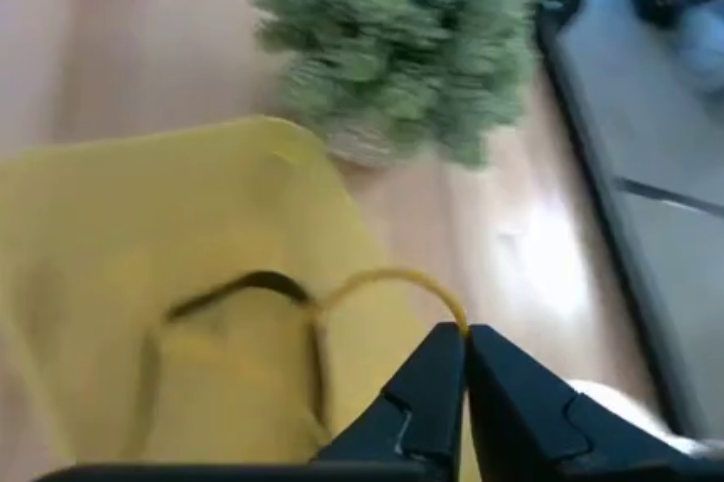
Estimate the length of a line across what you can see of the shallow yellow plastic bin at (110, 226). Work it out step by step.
Actual size: about 13.8 cm
Edges: (21, 370), (358, 218)
Size in the image = sqrt((358 - 21)^2 + (370 - 218)^2) = 370 px
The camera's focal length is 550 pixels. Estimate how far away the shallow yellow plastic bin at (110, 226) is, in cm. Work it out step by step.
Depth = focal length * actual size / size in the image = 550 * 13.8 / 370 = 20.5 cm
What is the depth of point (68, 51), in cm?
27.2
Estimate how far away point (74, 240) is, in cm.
21.6
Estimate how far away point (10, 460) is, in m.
0.187
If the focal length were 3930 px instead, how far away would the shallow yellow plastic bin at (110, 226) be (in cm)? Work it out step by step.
Depth = focal length * actual size / size in the image = 3930 * 13.8 / 370 = 146.6 cm
